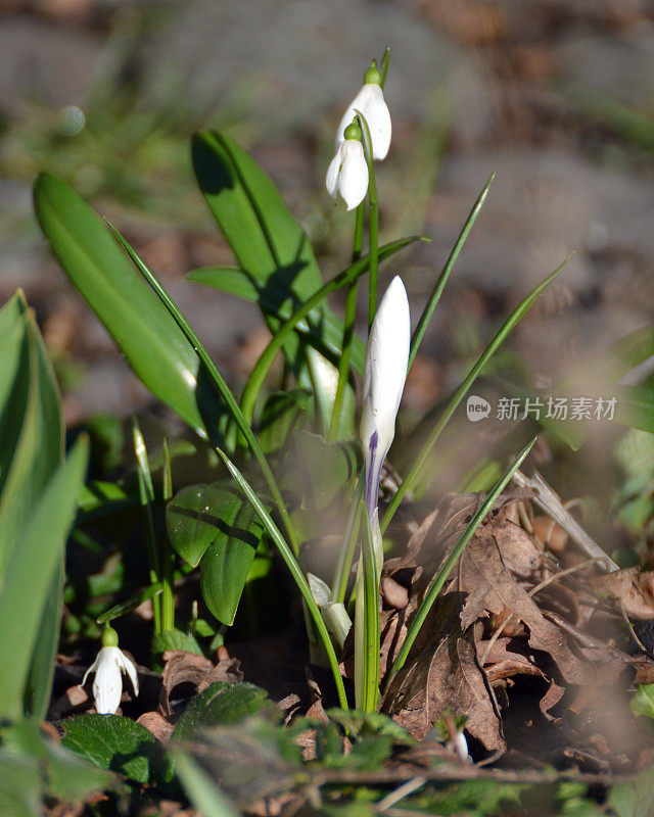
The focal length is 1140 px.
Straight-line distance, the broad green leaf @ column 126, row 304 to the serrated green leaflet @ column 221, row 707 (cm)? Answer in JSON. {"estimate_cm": 12.1}
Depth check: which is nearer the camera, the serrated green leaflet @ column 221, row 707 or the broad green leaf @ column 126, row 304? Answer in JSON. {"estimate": "serrated green leaflet"}
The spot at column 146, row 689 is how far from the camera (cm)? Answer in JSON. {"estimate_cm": 30.1}
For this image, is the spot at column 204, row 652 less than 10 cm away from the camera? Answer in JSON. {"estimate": false}
